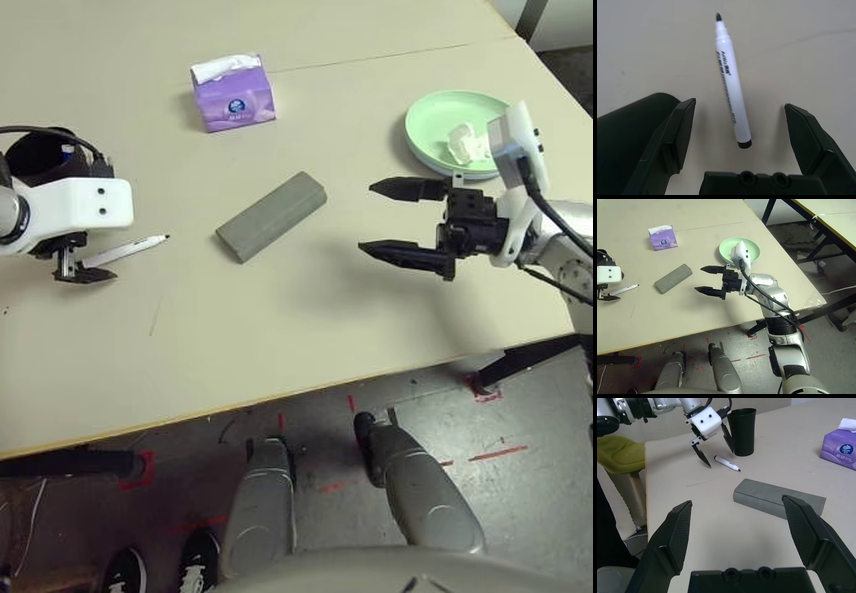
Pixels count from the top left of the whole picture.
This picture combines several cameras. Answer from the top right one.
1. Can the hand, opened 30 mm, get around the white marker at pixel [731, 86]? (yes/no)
Yes
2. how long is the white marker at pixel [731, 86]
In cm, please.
12.2 cm
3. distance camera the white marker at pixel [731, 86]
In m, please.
0.134 m
